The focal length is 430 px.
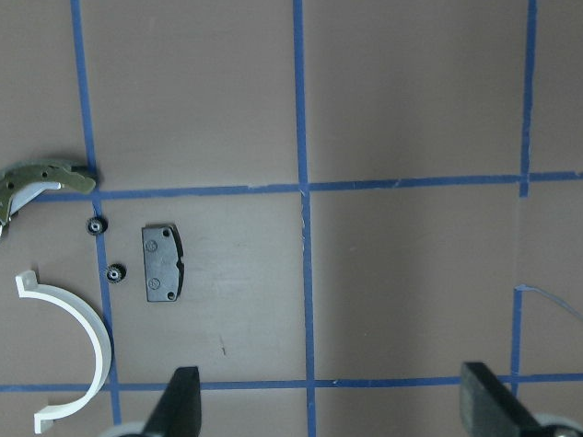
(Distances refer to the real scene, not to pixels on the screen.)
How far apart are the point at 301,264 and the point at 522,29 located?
0.345m

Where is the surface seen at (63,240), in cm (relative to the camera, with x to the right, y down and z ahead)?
(-26.7, 2.6, 50.0)

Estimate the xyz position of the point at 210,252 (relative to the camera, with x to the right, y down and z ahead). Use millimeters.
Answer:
(-94, 40, 495)

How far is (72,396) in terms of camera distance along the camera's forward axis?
0.528 m

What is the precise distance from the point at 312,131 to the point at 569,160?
0.928 feet

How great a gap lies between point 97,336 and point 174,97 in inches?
11.27

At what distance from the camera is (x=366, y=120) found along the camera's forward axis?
465 mm

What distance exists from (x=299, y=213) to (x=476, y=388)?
36.0 centimetres

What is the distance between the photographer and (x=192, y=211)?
19.22 inches

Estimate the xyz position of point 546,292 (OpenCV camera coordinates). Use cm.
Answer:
(29.3, 8.5, 48.5)

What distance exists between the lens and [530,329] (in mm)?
493

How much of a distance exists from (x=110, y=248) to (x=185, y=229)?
0.093 metres

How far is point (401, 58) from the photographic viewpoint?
1.487 ft

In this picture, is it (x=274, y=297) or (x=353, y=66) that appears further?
(x=274, y=297)

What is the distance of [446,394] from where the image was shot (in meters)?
0.509

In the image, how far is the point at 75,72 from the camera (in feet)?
1.542

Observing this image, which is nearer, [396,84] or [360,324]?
[396,84]

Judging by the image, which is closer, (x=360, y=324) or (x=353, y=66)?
(x=353, y=66)

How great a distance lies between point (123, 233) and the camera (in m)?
0.495

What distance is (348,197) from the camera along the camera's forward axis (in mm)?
478

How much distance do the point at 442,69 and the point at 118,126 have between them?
360 millimetres
